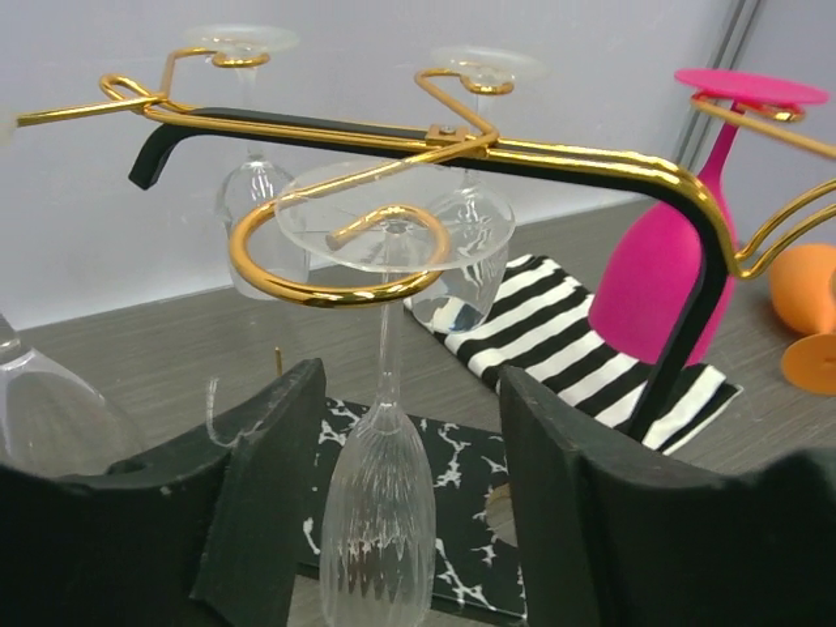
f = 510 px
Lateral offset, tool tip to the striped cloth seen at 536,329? Right: 12.5cm
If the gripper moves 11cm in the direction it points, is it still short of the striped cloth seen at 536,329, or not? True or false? True
